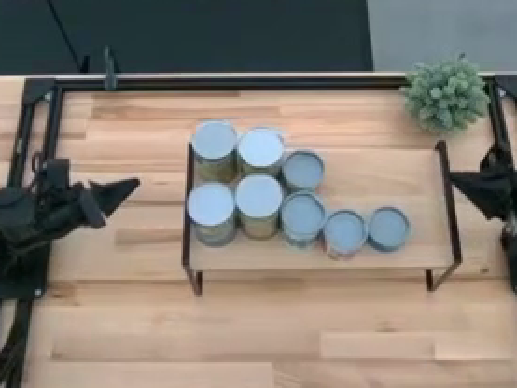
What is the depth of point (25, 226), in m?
0.811
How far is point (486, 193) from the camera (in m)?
0.801
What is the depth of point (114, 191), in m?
0.920
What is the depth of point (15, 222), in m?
0.786
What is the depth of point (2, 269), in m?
0.914
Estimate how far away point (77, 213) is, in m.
0.887
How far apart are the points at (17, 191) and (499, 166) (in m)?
0.654
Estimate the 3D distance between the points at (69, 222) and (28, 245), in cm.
6.5
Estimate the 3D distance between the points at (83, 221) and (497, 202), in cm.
59.3
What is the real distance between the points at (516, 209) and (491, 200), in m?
0.034
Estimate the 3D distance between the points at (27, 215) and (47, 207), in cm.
7.9
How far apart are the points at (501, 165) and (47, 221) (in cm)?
64.8
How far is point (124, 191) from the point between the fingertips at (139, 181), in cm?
3.2
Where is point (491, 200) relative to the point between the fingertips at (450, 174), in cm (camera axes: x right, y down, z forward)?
5.5, 3.5, -0.2
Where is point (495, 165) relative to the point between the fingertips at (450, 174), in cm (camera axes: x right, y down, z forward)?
6.4, -1.3, 0.8
